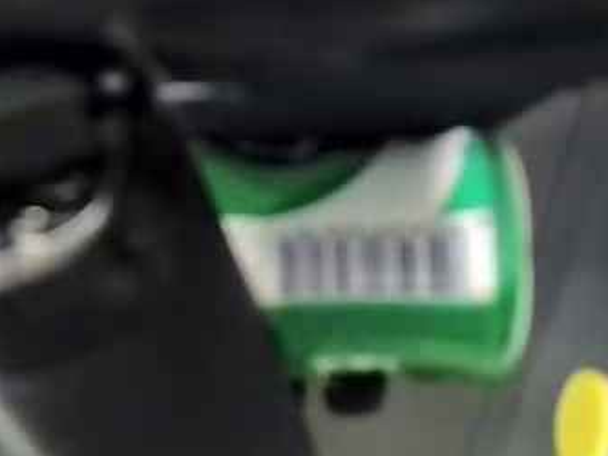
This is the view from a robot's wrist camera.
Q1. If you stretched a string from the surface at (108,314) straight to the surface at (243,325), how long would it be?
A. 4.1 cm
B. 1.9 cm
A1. B.

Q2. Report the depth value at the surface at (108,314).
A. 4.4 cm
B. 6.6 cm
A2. B.

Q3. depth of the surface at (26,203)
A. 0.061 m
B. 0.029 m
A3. A.

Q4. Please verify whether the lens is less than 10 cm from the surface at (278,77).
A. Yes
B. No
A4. A.

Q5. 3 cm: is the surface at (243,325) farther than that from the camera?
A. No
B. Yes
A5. B.

